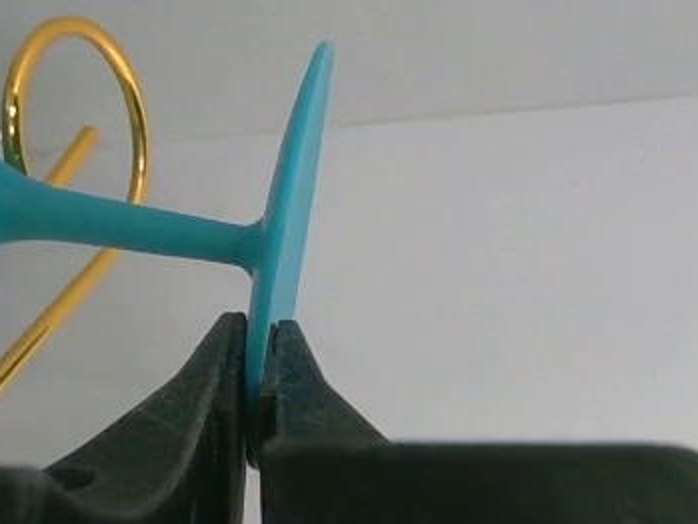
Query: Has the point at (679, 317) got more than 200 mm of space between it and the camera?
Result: yes
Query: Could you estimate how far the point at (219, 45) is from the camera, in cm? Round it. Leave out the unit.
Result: 45
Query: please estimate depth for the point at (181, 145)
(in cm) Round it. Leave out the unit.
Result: 54
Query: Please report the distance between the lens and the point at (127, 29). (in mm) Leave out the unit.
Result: 453
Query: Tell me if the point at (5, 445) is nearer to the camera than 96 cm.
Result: yes
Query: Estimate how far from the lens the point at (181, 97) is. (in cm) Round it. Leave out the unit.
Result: 50
